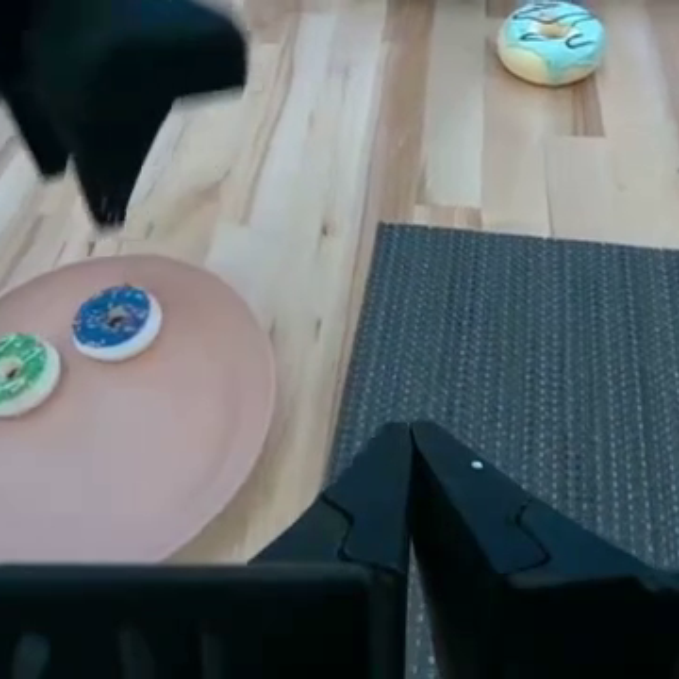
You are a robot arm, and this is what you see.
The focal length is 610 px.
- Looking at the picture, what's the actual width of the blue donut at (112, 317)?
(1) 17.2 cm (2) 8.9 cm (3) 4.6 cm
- (3) 4.6 cm
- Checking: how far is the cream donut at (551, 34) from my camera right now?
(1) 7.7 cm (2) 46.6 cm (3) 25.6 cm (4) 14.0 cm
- (2) 46.6 cm
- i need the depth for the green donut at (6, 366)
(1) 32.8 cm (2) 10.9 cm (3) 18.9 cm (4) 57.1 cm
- (1) 32.8 cm
